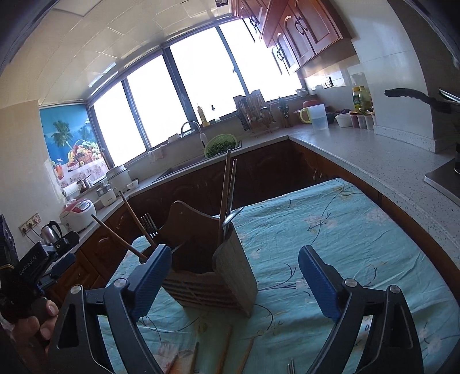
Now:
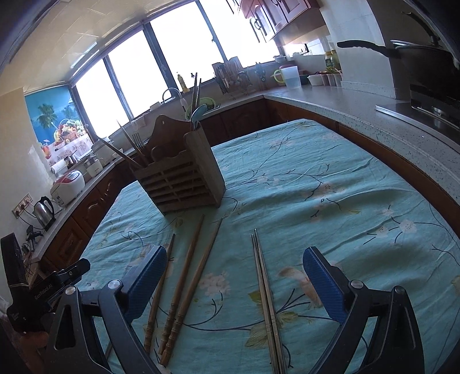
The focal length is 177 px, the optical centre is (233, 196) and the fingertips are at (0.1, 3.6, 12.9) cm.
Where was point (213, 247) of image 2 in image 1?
[244, 371]
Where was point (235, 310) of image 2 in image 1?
out of view
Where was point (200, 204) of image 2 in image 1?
[228, 311]
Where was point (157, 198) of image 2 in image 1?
[175, 295]
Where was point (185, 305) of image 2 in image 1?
out of view
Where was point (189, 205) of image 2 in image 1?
[214, 309]
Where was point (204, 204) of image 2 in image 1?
[232, 311]
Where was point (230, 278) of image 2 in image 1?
out of view
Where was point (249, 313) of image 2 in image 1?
out of view
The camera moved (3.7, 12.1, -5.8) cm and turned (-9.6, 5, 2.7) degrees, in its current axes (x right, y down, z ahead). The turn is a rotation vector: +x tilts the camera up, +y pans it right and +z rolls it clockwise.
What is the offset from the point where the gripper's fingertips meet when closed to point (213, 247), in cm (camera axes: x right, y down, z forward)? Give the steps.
In image 1: (244, 371)
Lens distortion: too large to triangulate
Depth ≈ 23.2 cm
Right of the camera = (x - centre x) · depth / focal length = (213 - 233) · 23.2 / 177 = -2.6 cm
Down from the camera = (y - centre y) · depth / focal length = (247 - 196) · 23.2 / 177 = 6.7 cm
Offset = (right, down, depth) - fingertips = (-2.6, 6.7, 23.2) - (0.1, 3.6, 12.9) = (-2.7, 3.1, 10.3) cm
Between the fingers? no
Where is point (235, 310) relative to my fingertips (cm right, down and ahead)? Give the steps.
In image 1: out of view, so can't triangulate
Depth ≈ 15.2 cm
Right of the camera ≈ 0.2 cm
Down from the camera ≈ 11.4 cm
Offset = (right, down, depth) - fingertips = (0.2, 11.4, 15.2) - (0.1, 3.6, 12.9) = (0.1, 7.8, 2.3) cm
Between the fingers? no
